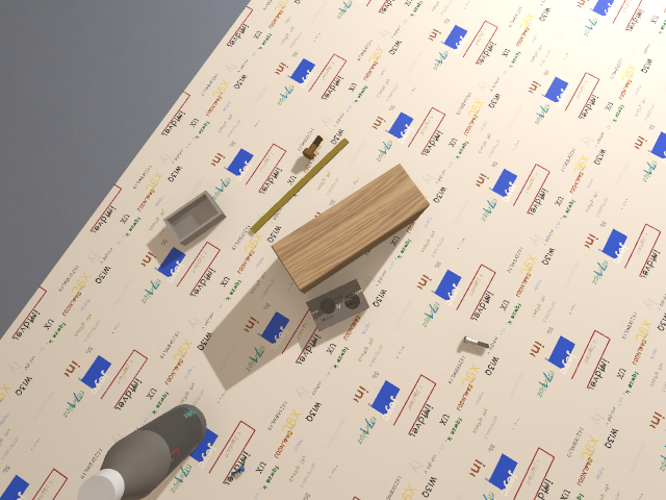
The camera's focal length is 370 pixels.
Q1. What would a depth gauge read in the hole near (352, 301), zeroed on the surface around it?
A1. 15 millimeters.

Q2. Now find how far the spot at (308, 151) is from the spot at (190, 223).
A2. 189 millimeters.

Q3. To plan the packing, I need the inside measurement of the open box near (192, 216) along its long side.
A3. 61 millimeters.

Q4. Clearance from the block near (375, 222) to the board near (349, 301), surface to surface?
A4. 12 millimeters.

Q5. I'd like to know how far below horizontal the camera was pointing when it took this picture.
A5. 80°.

